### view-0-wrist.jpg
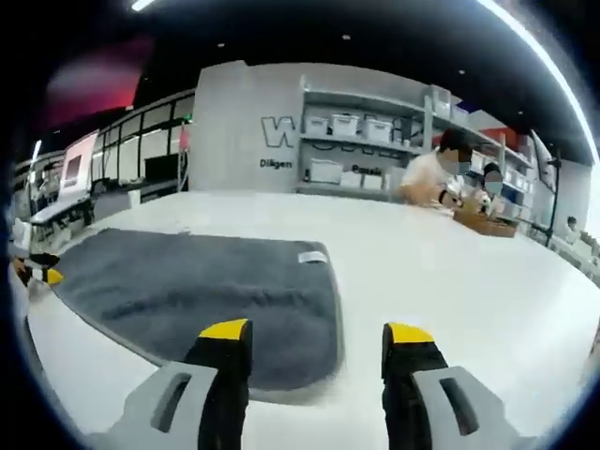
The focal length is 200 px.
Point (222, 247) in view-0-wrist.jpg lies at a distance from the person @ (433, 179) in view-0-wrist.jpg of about 1.23 m.
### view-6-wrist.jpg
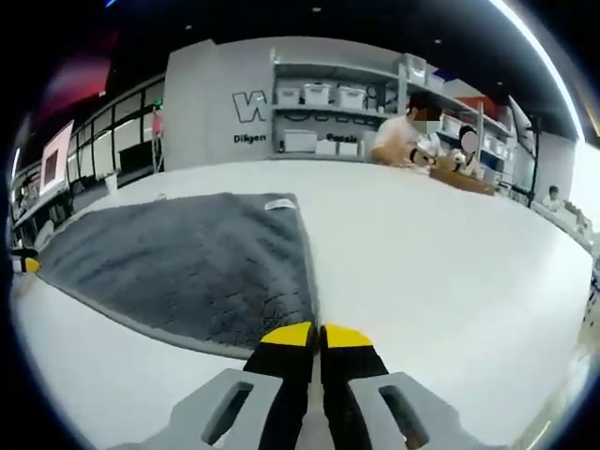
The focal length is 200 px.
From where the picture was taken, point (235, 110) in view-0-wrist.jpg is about 2.37 m away.
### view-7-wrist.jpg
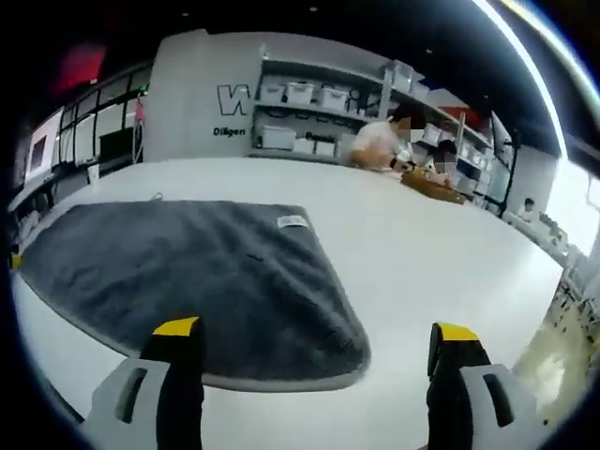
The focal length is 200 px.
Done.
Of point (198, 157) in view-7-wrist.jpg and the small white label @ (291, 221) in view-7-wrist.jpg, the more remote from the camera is point (198, 157) in view-7-wrist.jpg.
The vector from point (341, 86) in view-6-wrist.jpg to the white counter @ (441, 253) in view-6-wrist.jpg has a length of 2.90 m.
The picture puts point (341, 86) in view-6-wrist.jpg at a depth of 2.21 m.
